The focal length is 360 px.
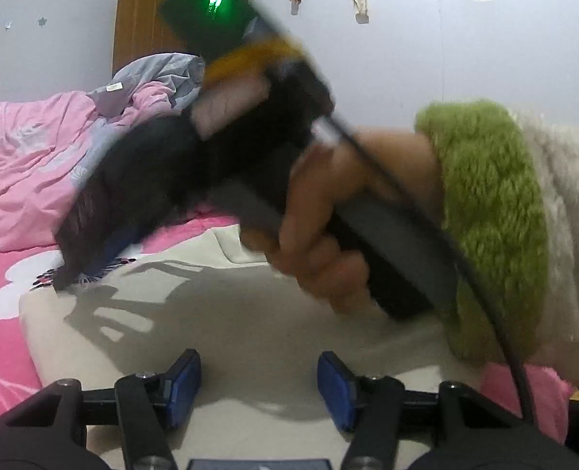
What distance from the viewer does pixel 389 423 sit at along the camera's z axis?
0.235 feet

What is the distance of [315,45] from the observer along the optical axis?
1720 millimetres

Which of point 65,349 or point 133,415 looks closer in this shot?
point 133,415

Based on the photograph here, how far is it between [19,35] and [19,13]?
0.189 meters

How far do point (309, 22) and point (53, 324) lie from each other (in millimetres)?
1993

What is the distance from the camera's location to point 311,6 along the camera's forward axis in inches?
66.02

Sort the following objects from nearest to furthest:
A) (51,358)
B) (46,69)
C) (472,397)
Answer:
(472,397), (51,358), (46,69)

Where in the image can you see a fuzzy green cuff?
(493, 232)

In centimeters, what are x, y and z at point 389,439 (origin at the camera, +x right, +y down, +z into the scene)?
(2.2, 4.2, 6.5)

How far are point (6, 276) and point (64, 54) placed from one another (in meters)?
2.429

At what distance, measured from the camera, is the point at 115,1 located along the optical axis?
2055 millimetres

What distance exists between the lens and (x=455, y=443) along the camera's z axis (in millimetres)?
59

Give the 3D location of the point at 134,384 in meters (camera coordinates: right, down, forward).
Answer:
(-0.043, 0.042, 0.088)

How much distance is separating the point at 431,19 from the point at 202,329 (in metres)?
1.621

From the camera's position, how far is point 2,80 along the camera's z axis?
1.671 meters

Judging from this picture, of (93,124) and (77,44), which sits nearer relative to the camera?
(93,124)

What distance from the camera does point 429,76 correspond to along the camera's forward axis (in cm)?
133.5

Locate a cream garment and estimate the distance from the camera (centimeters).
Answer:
(237, 329), 16.3 centimeters

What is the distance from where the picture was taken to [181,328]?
0.159 meters
